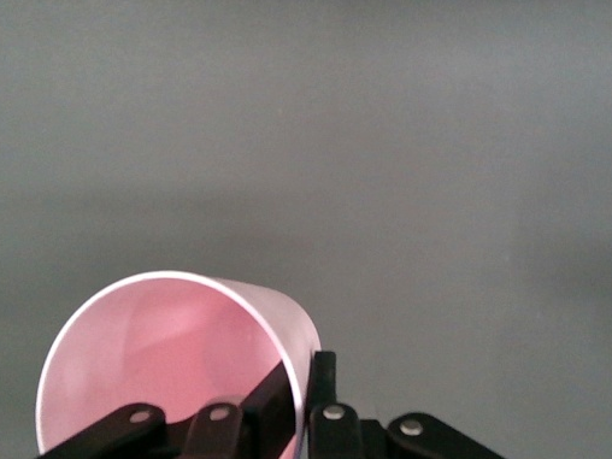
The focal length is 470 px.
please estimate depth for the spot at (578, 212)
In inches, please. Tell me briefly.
The spot at (578, 212) sits 20.1in from the camera.
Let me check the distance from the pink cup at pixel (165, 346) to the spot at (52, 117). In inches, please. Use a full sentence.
The actual distance between the pink cup at pixel (165, 346) and the spot at (52, 117) is close to 17.8in.
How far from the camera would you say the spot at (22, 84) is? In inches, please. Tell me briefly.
The camera is separated from the spot at (22, 84) by 20.8in.
